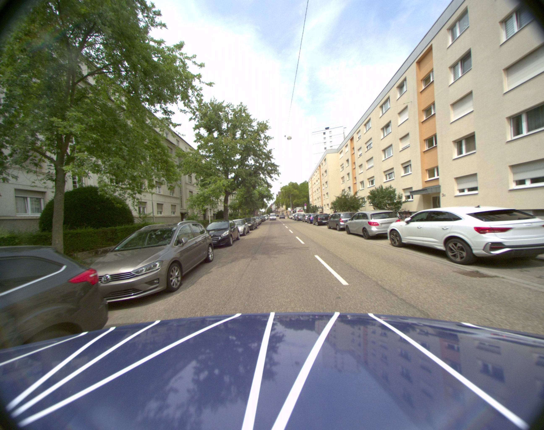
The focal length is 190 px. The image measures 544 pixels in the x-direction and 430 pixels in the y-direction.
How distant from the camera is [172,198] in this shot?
29.4 m

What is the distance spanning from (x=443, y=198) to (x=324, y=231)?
986 centimetres

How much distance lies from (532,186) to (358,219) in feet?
29.1

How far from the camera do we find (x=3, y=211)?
36.0 ft

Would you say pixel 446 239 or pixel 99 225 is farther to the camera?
pixel 99 225

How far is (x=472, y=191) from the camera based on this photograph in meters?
13.6

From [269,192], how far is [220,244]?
6241 cm

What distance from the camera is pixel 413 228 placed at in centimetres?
694

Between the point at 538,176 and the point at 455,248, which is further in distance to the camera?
the point at 538,176

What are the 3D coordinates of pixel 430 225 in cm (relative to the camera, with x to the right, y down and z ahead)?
(512, 28, 622)

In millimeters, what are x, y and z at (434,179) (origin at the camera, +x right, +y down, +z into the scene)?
(14155, -3265, 16758)

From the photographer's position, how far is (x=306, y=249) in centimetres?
893

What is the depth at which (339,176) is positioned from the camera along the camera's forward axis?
1741 inches

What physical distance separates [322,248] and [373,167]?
23585 millimetres

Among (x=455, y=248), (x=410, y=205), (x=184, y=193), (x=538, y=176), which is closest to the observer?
(x=455, y=248)

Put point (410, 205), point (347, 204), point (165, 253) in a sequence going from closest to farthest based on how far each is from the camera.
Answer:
point (165, 253) < point (410, 205) < point (347, 204)

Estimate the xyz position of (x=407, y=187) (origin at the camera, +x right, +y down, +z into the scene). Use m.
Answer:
(14.14, -3.11, 20.03)

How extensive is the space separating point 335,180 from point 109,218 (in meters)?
41.9

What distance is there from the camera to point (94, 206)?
34.6ft

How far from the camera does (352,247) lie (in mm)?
9199

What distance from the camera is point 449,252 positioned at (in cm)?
541

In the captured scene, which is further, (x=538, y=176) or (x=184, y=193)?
(x=184, y=193)

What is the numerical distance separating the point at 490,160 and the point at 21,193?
2934 cm
